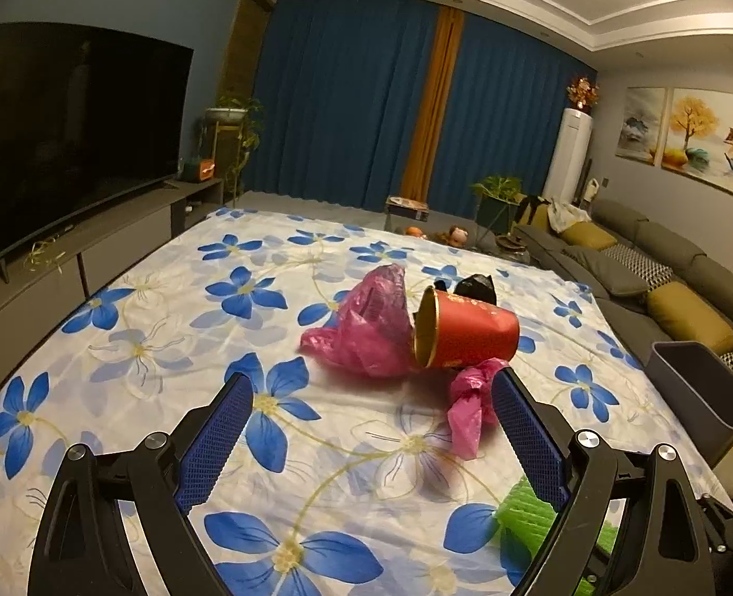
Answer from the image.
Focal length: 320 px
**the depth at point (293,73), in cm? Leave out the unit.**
259.2

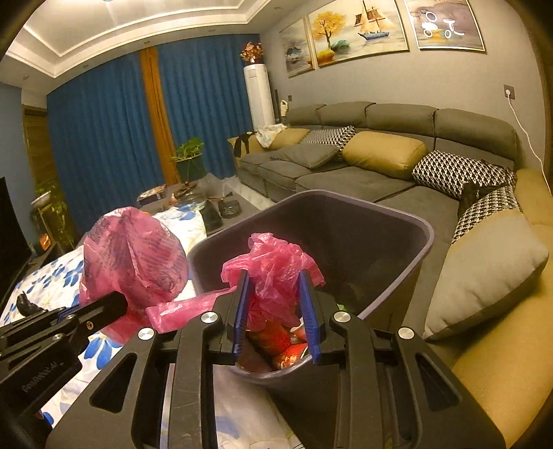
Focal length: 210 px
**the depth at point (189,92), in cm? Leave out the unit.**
250.3

